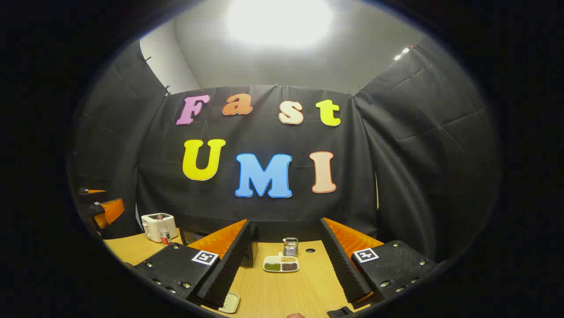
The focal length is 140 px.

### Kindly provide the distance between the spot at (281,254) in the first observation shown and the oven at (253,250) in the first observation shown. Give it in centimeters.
19.4 cm.

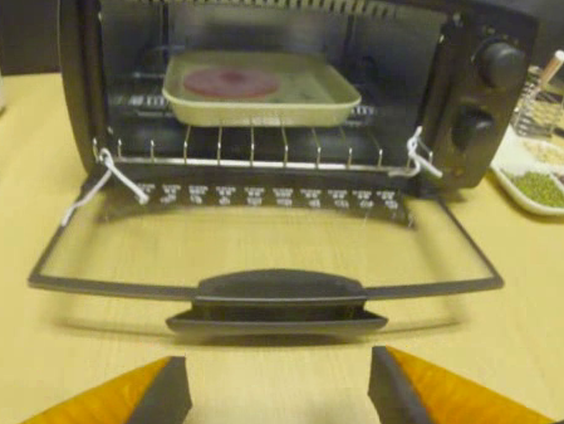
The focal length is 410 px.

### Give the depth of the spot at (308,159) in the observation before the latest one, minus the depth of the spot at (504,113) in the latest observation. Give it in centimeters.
63.6 cm.

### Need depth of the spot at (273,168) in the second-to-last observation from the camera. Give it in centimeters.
86.4 cm.

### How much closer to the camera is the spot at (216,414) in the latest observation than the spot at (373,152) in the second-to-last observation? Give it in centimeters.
72.8 cm.

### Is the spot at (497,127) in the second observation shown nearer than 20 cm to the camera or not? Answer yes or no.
No.

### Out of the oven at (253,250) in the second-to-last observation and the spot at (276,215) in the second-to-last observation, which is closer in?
The oven at (253,250) in the second-to-last observation.

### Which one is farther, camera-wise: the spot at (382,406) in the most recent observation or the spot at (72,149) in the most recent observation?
The spot at (72,149) in the most recent observation.

